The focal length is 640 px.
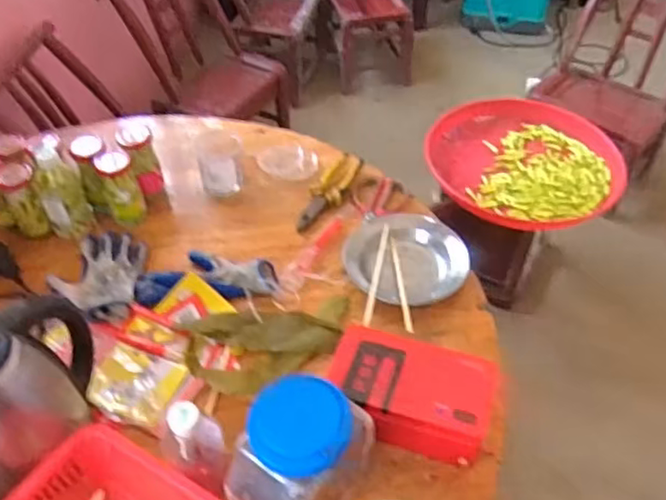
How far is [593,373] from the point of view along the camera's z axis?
160.0 centimetres

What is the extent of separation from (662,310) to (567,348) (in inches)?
12.19

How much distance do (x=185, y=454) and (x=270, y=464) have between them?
11.3cm

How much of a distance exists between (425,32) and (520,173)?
41.74 inches

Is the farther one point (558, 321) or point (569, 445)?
point (558, 321)

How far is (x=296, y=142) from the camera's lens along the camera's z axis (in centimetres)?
121.0

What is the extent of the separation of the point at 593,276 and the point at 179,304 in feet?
4.383

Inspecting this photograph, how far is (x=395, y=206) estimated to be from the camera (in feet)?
3.610

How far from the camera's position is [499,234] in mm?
1623

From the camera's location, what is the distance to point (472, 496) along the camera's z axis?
2.526 ft

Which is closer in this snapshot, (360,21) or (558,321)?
(558,321)

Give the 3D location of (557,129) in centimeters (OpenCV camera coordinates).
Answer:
(57.6, -30.8, 162.9)

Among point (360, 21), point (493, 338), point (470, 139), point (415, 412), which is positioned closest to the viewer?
point (415, 412)

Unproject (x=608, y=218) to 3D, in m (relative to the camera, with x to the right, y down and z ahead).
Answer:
(0.831, -0.094, 1.920)

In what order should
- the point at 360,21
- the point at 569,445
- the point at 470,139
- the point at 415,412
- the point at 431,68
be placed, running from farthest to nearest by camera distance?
the point at 431,68 > the point at 360,21 > the point at 470,139 > the point at 569,445 > the point at 415,412

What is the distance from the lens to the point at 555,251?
1.812 meters

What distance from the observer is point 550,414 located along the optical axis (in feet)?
4.920

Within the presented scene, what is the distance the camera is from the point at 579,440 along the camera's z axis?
1.456 metres

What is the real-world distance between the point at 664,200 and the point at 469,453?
56.85 inches

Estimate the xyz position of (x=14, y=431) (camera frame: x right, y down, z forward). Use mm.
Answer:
(-361, 205, 721)

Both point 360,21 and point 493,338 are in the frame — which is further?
point 360,21

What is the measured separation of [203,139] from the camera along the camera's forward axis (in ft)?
3.576

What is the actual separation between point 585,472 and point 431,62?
5.094ft
